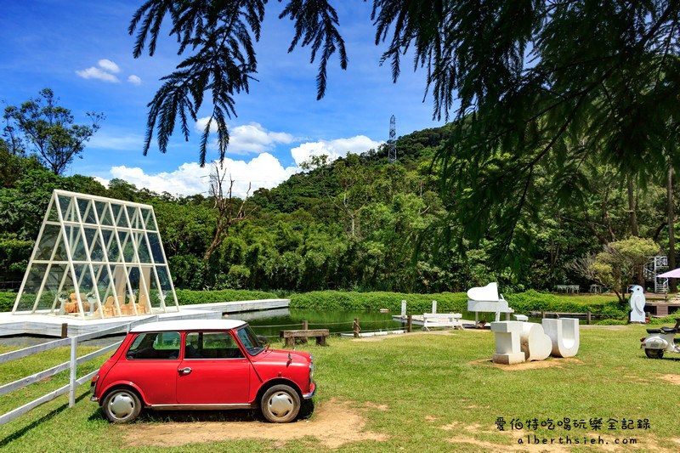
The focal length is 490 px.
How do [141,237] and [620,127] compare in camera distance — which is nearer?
[620,127]

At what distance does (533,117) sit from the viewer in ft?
12.5

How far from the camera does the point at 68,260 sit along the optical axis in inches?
677

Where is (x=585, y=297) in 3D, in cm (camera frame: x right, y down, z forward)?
(1684, 484, 3356)

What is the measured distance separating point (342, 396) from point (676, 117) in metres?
6.48

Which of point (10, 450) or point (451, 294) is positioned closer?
point (10, 450)

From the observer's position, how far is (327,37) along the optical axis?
3.35 metres

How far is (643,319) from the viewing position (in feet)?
70.4

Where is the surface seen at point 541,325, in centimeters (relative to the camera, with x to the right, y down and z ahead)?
(477, 236, 1160)

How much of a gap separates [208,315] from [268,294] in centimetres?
1441

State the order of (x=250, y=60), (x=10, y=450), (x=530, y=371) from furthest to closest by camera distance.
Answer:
(x=530, y=371) > (x=10, y=450) > (x=250, y=60)

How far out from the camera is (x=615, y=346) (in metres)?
13.8

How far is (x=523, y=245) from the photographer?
4.05 meters

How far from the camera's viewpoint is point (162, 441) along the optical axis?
602 cm

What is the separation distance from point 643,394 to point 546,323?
4.22m

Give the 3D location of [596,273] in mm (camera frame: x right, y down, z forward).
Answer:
(16333, 2979, 31156)

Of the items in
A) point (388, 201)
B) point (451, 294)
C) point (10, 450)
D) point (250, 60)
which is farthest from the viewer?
point (388, 201)

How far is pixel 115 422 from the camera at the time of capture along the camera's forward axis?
263 inches

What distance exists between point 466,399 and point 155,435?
472 centimetres

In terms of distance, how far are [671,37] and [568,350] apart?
9.98 m

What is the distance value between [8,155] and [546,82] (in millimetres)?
41083

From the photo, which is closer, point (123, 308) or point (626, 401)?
point (626, 401)

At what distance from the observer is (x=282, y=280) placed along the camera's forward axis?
4181 cm
